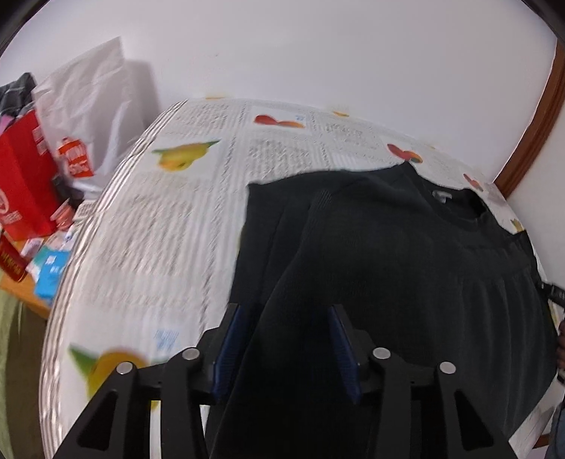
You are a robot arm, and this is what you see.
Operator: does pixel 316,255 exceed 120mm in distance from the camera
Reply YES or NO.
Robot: YES
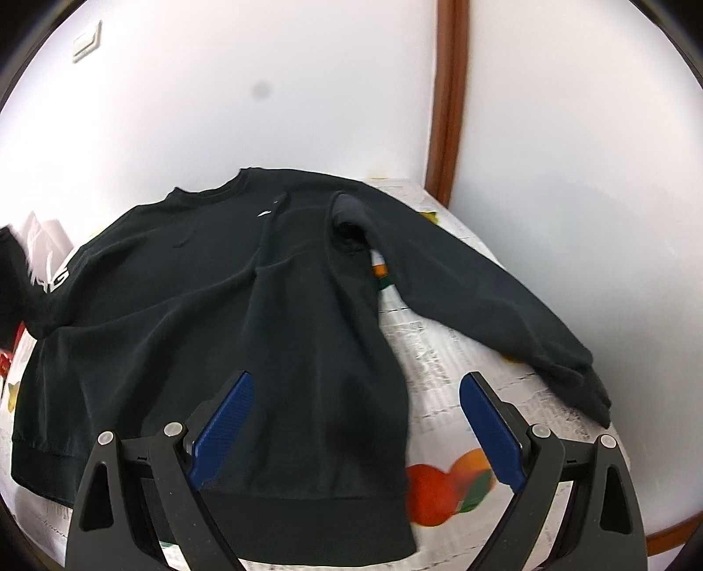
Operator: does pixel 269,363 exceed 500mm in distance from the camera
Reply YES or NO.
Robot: NO
